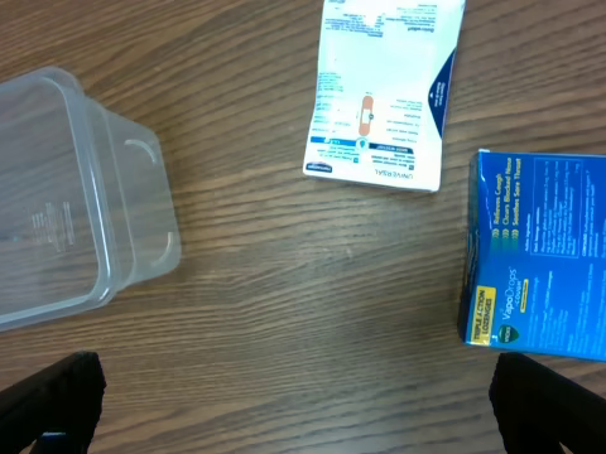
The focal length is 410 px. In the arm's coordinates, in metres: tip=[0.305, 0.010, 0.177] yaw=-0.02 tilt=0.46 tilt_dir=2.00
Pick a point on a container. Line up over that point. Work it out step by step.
Container: at (30, 187)
Going straight down, the gripper lands at: (351, 273)
Offset right in the picture: about -0.268 m
Offset up in the picture: about 0.063 m
Picture right, in the arm's axes = (cos(yaw), sin(yaw)) = (cos(-0.02), sin(-0.02)) = (1.000, -0.020)
Picture up, in the arm's axes = (-sin(yaw), cos(yaw)) = (0.020, 1.000)
Move = offset right * picture right + offset up * picture up = -0.268 * (1.000, -0.020) + 0.063 * (0.020, 1.000) = (-0.267, 0.068) m
Target = tip + move = (0.305, 0.010) + (-0.267, 0.068) = (0.038, 0.078) m
Distance to move = sqrt((-0.267)^2 + 0.068^2) = 0.276 m
Lined up before the move (within 0.02 m)? 0.276 >= 0.02, so no
